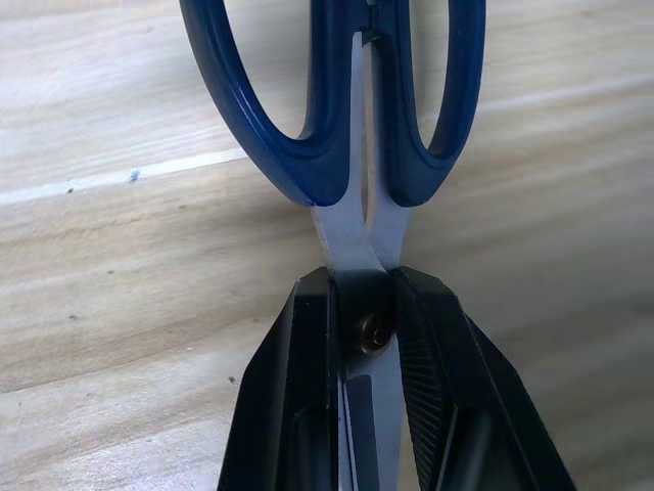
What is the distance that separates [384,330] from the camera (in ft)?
0.309

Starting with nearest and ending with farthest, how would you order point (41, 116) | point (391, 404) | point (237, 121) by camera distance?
1. point (237, 121)
2. point (391, 404)
3. point (41, 116)

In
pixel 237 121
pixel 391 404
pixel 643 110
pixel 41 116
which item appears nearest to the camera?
pixel 237 121

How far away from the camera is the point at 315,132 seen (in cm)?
8.0

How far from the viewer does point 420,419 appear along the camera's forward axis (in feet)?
0.243

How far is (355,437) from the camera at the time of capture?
0.305 ft

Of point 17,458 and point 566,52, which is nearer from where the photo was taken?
point 17,458

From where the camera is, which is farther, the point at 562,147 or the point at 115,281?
the point at 562,147

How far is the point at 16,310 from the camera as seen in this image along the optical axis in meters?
0.132

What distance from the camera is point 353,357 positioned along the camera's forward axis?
0.092 meters

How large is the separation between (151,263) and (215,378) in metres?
0.046

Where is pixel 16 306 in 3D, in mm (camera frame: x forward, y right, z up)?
(132, -103, -20)

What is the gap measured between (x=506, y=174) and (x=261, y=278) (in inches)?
4.23

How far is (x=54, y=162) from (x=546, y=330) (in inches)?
7.56

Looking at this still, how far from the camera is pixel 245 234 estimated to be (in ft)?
0.479

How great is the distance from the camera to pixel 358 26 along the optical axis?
8.4 centimetres

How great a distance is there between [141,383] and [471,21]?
14.6 centimetres

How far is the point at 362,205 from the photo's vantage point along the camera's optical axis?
9.5 centimetres

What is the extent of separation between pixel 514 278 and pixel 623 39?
0.132m

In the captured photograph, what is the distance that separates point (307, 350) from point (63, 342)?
10.7cm

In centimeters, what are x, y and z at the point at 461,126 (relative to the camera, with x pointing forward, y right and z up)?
(10.2, 3.5, 3.1)

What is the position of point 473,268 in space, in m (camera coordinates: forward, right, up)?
(0.153, 0.057, -0.008)

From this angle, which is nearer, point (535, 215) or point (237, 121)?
point (237, 121)
